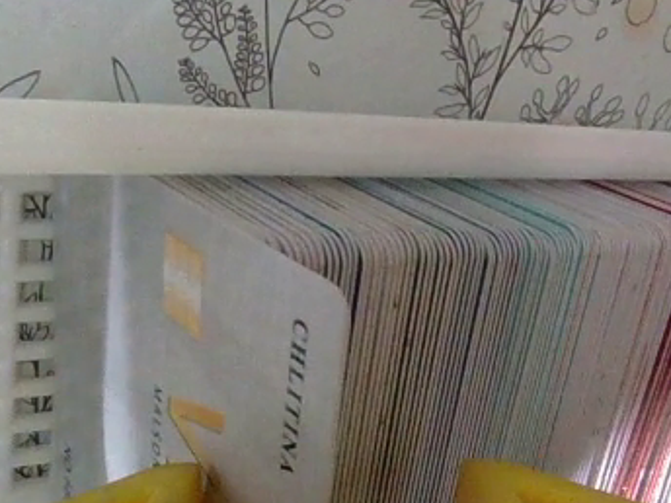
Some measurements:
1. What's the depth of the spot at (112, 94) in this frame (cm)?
Estimated at 11.9 cm.
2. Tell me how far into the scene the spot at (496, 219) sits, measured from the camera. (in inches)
It's roughly 3.9 in from the lens.
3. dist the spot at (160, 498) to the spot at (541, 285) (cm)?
They're about 5.2 cm apart.
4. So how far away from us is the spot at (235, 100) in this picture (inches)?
5.1 in or so.
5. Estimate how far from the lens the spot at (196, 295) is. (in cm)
9.1 cm.
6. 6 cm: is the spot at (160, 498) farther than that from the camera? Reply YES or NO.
YES
